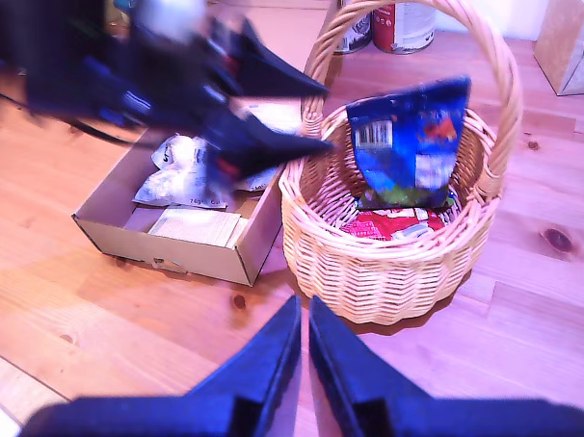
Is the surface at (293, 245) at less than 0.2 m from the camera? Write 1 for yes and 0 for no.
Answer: 0
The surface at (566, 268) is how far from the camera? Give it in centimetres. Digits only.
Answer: 41.8
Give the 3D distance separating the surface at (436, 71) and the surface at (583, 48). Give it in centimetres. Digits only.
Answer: 18.9
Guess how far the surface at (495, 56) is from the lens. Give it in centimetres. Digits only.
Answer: 26.6
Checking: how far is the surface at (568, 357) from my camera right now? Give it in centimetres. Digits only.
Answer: 36.5
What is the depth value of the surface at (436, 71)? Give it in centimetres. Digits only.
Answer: 65.3
